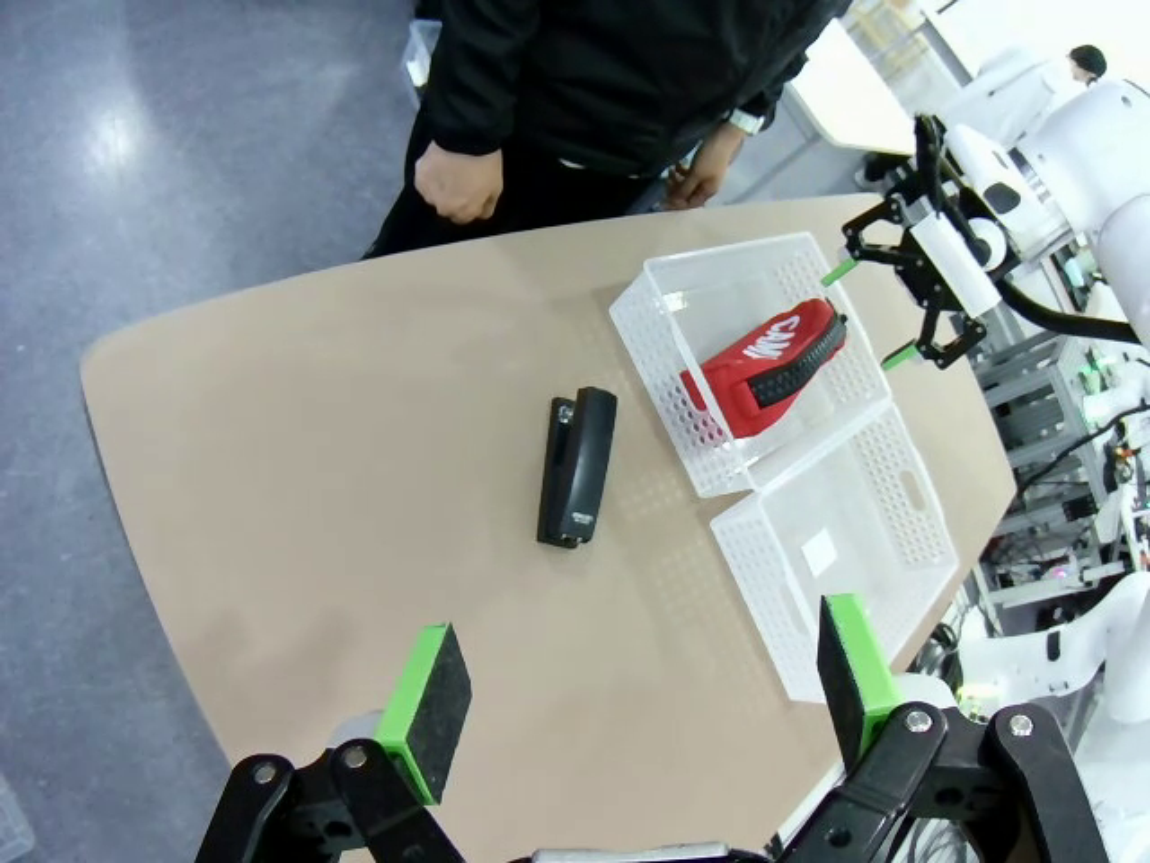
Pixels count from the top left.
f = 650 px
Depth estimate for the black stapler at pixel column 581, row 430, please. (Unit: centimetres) 46.9 centimetres
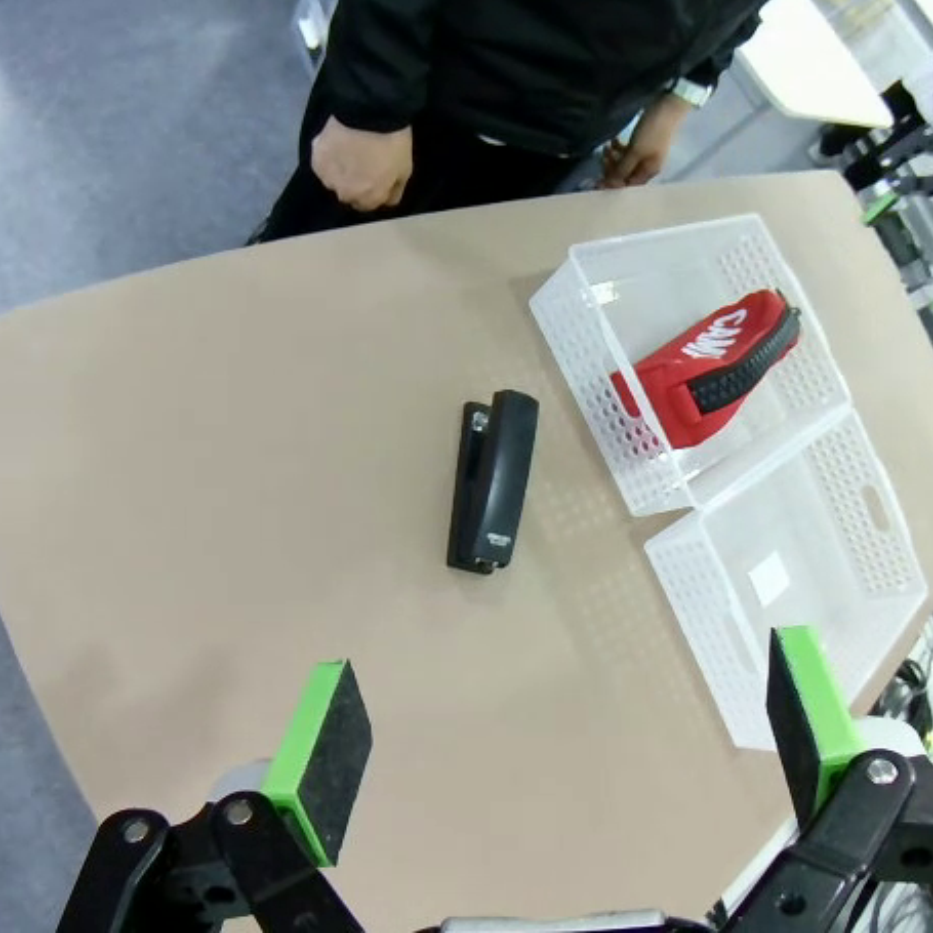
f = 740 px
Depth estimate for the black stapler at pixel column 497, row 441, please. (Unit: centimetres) 46.9 centimetres
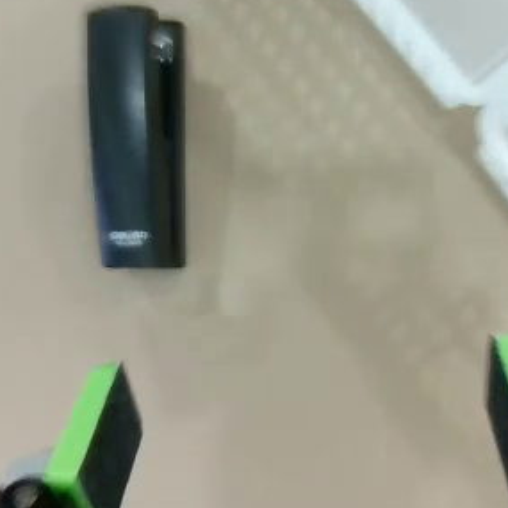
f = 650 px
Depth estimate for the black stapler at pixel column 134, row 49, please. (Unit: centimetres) 26.0 centimetres
